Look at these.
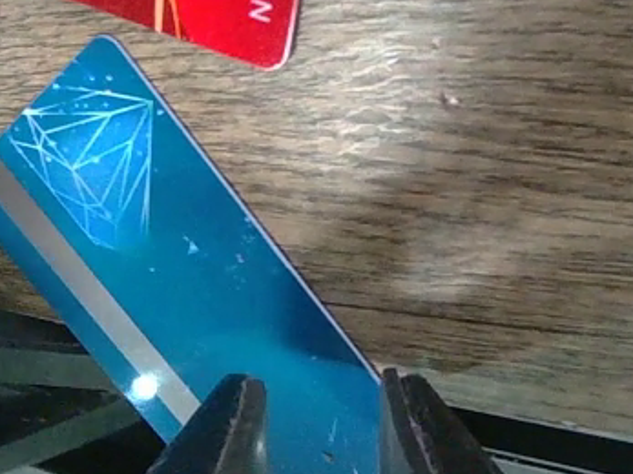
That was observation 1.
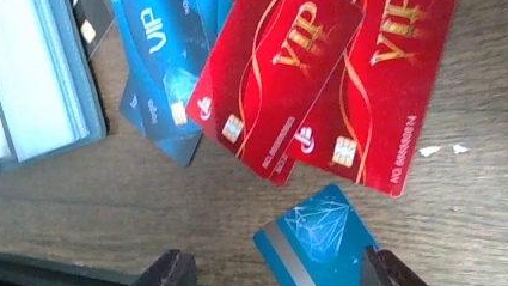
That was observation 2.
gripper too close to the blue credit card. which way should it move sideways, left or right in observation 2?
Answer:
right
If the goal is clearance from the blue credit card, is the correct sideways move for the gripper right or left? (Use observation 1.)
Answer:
right
